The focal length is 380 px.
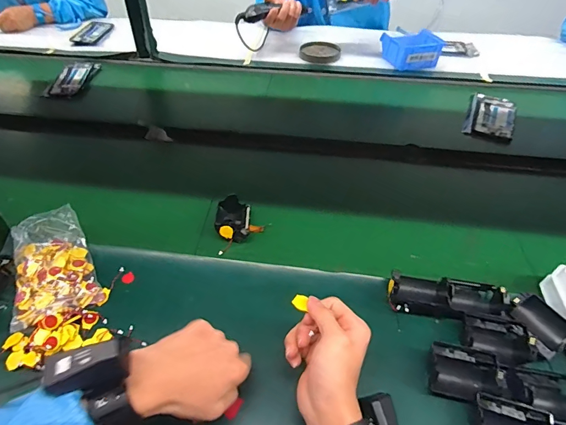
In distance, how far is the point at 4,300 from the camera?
0.486 m

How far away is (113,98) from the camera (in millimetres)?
959

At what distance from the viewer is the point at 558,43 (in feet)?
3.885

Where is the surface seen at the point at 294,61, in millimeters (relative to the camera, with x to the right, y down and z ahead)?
(29, -414, 1037)

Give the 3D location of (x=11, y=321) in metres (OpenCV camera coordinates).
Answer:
(-0.344, 0.138, 0.455)

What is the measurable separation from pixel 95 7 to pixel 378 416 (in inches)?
56.08

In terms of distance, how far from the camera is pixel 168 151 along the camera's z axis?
3.536 ft

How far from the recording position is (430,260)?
583 millimetres

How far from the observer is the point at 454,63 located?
106.2 cm

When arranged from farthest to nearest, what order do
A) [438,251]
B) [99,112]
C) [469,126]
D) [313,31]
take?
1. [313,31]
2. [99,112]
3. [469,126]
4. [438,251]

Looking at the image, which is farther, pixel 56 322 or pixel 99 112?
pixel 99 112

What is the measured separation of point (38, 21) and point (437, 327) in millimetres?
1414

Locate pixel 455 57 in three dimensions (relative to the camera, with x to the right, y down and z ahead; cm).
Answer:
(47.7, -43.0, 107.8)

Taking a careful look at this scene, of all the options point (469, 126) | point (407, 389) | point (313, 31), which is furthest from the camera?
point (313, 31)

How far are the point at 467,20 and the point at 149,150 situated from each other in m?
2.301

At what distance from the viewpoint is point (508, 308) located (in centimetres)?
49.5

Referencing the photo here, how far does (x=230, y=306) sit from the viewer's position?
0.498 metres

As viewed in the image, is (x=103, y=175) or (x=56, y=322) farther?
(x=103, y=175)

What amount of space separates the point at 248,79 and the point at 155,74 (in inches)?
10.20

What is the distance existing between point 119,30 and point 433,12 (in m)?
1.688

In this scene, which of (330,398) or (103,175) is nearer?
(330,398)

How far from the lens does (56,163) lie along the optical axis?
3.205 feet

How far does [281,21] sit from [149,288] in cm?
79.7
